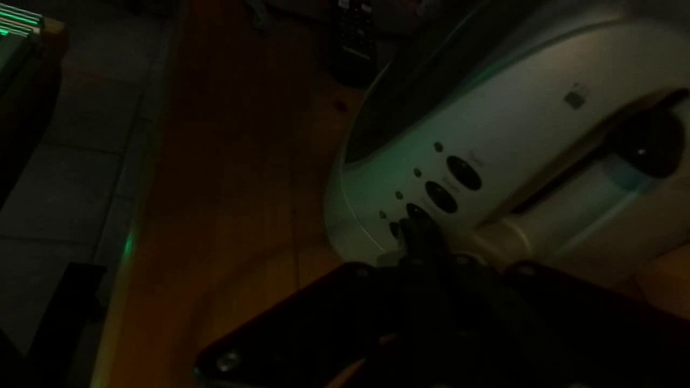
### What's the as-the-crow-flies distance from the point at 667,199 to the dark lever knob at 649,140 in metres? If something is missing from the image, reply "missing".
0.034 meters

